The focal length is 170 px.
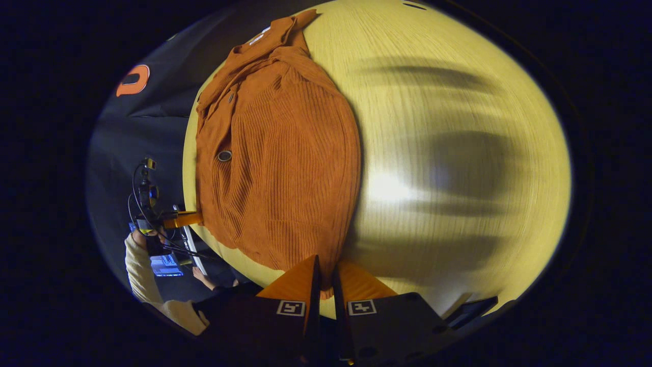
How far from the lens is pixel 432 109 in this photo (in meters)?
0.088

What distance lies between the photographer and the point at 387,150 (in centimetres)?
11.0

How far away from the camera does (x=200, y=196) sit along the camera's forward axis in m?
0.305

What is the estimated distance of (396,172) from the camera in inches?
4.24

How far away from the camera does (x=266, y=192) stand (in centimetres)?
15.9

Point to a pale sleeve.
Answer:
[140,270]

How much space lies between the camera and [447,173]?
0.286ft

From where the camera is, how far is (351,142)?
11.1 centimetres

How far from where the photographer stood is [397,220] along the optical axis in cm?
10.9

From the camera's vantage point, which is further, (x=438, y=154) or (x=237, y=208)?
(x=237, y=208)

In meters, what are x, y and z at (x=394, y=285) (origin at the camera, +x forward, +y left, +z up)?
(0.108, -0.058, -0.096)

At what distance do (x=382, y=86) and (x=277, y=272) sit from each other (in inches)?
9.98

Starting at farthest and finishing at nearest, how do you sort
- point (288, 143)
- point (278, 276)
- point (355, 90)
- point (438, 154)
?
point (278, 276)
point (288, 143)
point (355, 90)
point (438, 154)

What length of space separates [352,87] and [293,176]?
0.347ft

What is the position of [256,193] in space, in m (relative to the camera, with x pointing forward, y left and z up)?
(0.169, 0.078, -0.007)

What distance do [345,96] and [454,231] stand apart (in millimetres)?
150

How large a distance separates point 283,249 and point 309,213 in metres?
0.054

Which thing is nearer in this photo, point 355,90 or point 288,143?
point 355,90
